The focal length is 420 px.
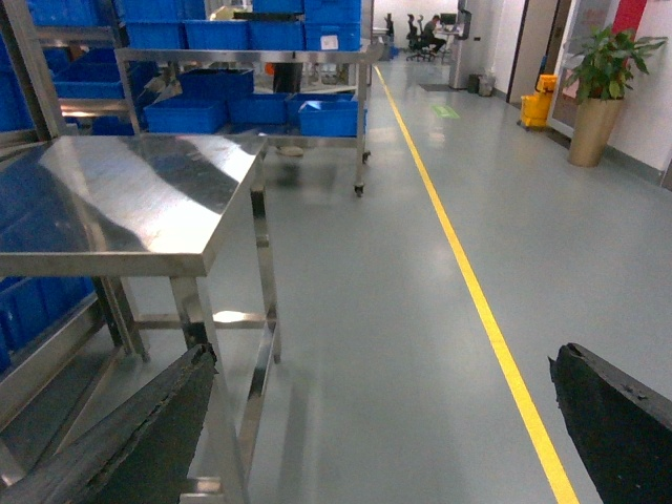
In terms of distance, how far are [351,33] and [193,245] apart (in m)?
2.372

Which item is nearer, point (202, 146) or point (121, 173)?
point (121, 173)

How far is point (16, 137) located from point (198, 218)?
2.312 feet

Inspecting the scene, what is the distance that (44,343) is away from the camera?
3.760 feet

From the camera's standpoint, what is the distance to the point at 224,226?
26.77 inches

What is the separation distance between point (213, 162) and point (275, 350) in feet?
2.547

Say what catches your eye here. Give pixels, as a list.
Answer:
- yellow mop bucket (538, 105)
- potted plant (599, 95)

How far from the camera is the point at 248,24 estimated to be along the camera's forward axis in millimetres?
2510

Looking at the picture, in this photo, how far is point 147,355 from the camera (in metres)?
1.488

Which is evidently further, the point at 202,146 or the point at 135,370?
the point at 135,370

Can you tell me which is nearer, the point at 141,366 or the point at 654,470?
the point at 654,470

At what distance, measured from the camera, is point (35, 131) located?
3.542 ft

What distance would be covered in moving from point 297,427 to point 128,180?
0.848m

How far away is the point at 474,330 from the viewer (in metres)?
1.678

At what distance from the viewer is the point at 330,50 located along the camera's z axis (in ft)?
8.433

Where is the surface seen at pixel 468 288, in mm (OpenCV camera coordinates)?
(576, 126, 1938)

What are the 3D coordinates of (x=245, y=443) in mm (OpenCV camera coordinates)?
(-235, 440, 1012)

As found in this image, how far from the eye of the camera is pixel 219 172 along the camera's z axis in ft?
2.860
